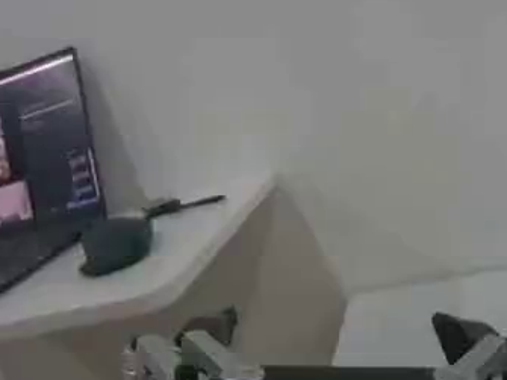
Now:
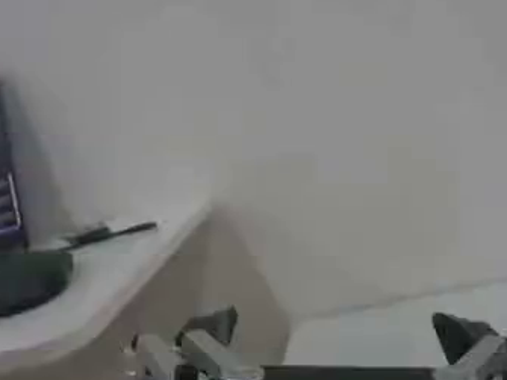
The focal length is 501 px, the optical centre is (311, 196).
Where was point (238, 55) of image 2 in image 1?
[299, 36]
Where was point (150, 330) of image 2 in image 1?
[213, 298]
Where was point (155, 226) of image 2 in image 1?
[222, 199]
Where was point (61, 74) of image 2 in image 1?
[134, 57]
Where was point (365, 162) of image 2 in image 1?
[422, 140]
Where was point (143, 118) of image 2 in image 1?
[209, 98]
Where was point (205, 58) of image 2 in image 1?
[268, 39]
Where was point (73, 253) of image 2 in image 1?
[152, 221]
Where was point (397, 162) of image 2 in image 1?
[453, 140]
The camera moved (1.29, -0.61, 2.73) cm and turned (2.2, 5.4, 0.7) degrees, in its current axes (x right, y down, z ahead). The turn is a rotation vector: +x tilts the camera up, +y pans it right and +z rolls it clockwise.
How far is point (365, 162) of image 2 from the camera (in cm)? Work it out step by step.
In image 1: (422, 140)
Lens distortion: small
Corrected for the turn = (422, 140) rotated by (-2.2, -5.4, -0.7) degrees = (372, 159)
Shift in x = 372 - 365 = 7 px, too small to triangulate
Depth by eye ≈ 63.3 cm
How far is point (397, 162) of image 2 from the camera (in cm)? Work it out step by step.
In image 1: (453, 140)
Lens distortion: small
Corrected for the turn = (453, 140) rotated by (-2.2, -5.4, -0.7) degrees = (402, 159)
Shift in x = 402 - 397 = 5 px, too small to triangulate
Depth by eye ≈ 62.8 cm
